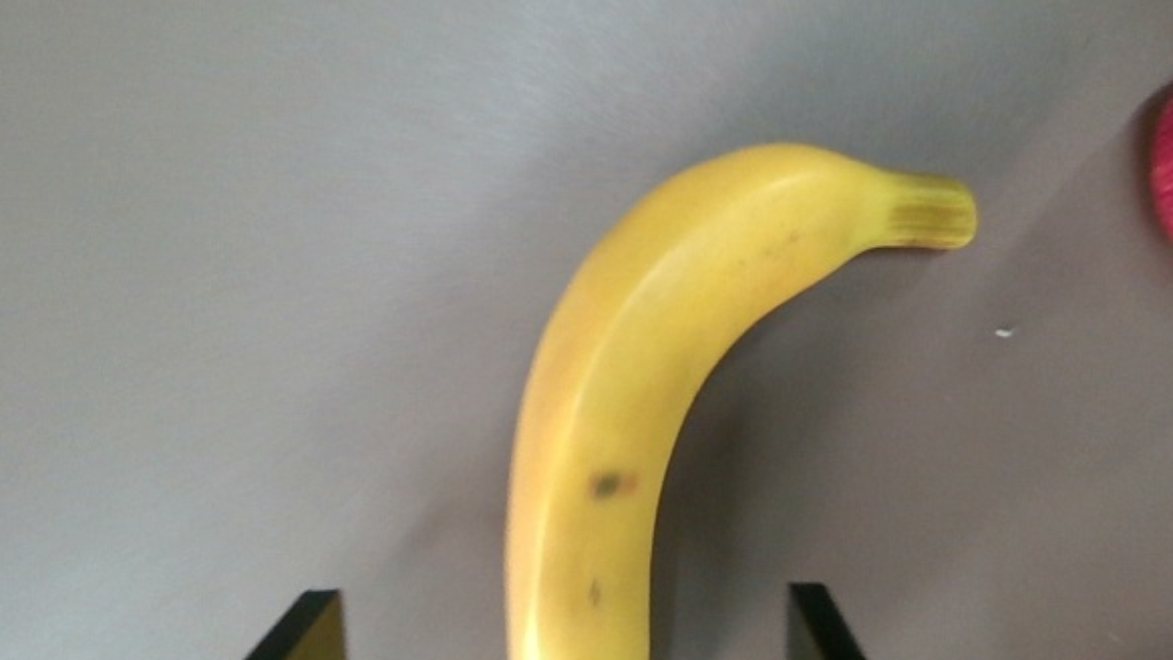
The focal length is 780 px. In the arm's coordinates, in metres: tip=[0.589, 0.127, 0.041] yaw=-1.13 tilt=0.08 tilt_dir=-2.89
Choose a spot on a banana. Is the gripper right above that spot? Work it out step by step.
Banana: pixel (634, 465)
Where the gripper would land: (573, 588)
Error right in the picture ≈ 0.013 m
Error up in the picture ≈ 0.028 m
Picture right, in the arm's axes = (cos(yaw), sin(yaw)) = (cos(-1.13), sin(-1.13)) = (0.427, -0.904)
Picture up, in the arm's axes = (-sin(yaw), cos(yaw)) = (0.904, 0.427)
Move = error right · picture right + error up · picture up = 0.013 · (0.427, -0.904) + 0.028 · (0.904, 0.427) = (0.031, 0.000) m
Target = tip + move = (0.589, 0.127) + (0.031, 0.000) = (0.620, 0.127) m
Length of the move = √(0.031² + 0.000²) = 0.031 m
Lined up (within 0.02 m)? 0.031 ≥ 0.02, so no
